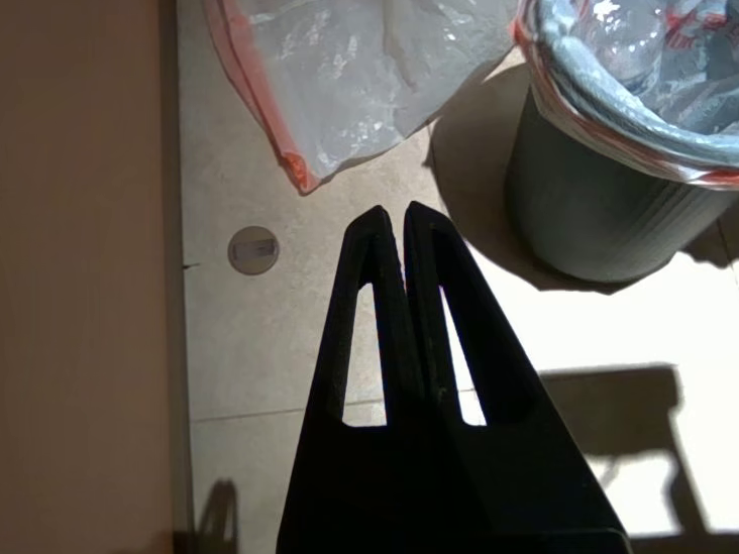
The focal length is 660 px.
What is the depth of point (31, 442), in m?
0.353
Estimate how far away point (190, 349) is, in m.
0.753
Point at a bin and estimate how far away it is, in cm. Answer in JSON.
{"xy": [582, 227], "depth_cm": 63.5}
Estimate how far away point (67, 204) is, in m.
0.449
